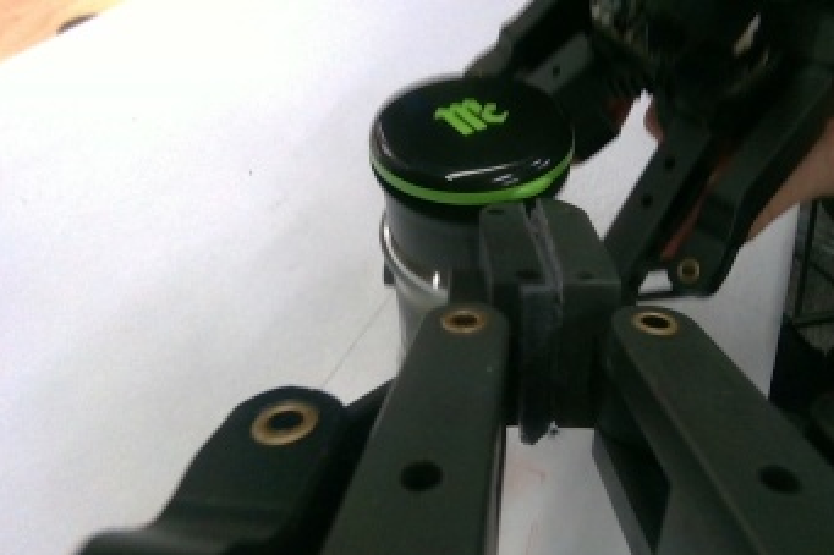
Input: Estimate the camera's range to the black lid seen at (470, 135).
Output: 110 mm from the camera.
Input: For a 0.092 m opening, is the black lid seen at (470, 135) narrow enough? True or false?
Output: True
